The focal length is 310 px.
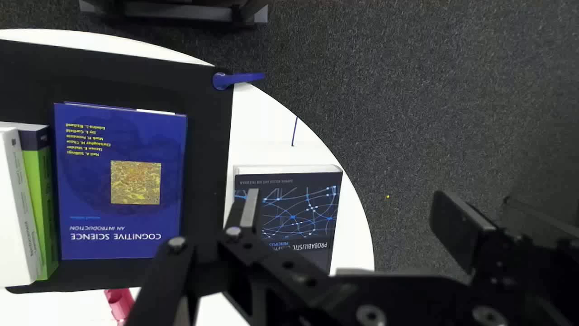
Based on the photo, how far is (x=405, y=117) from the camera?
4.901 ft

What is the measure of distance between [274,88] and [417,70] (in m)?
0.69

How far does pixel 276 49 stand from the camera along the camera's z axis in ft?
4.09

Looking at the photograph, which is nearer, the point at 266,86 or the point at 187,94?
the point at 187,94

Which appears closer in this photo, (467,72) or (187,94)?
(187,94)

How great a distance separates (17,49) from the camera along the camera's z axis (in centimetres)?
44.7

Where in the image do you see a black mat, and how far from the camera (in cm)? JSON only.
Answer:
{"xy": [206, 113], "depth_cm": 54.1}

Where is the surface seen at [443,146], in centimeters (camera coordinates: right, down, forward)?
(81.7, -8.6, 160.2)

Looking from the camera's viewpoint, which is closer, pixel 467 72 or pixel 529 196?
pixel 467 72

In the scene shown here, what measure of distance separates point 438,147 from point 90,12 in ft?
5.27

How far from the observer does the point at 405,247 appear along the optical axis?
175.8 cm

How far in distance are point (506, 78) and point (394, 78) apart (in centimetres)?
64.2

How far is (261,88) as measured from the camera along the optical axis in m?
1.28

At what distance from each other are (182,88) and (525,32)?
1.76 metres

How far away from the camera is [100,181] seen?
1.624 ft

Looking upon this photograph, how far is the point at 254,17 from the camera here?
1123 mm

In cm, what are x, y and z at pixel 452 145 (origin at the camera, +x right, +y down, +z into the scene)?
(87.1, -9.1, 161.5)

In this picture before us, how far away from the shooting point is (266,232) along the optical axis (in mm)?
594
